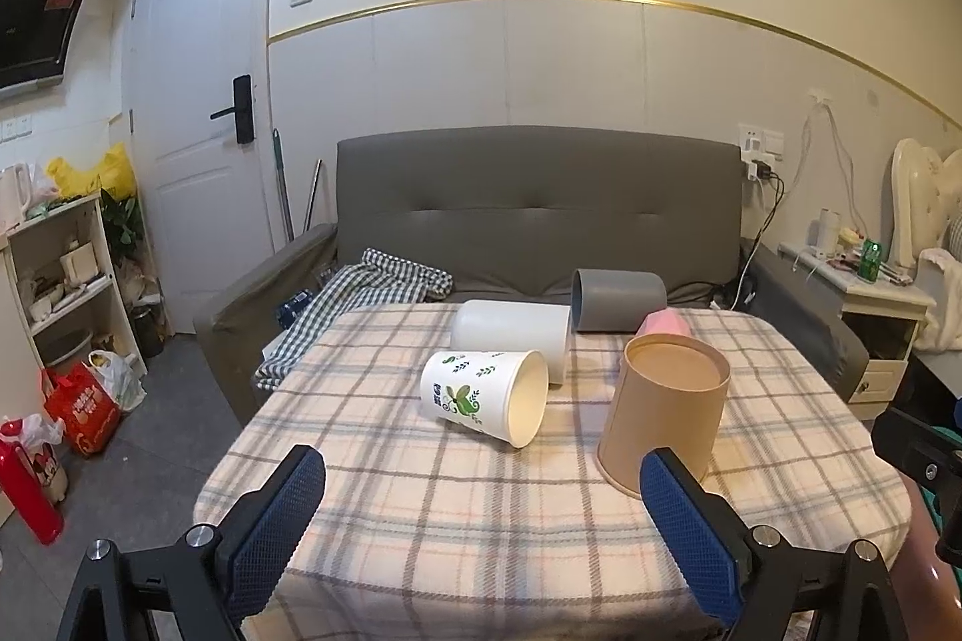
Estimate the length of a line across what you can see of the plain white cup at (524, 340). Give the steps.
Real span ≈ 10.2 cm
Edges: (451, 332), (569, 346)
Span in pixels = sqrt((569 - 451)^2 + (346 - 332)^2) = 119 px
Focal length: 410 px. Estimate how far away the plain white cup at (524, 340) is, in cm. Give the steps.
Depth = focal length * real span / span in pixels = 410 * 10.2 / 119 = 35.1 cm
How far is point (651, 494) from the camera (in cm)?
9.8
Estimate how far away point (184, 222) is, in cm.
135.6
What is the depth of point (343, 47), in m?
0.980
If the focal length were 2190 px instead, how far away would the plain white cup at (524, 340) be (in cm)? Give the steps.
Depth = focal length * real span / span in pixels = 2190 * 10.2 / 119 = 187.7 cm
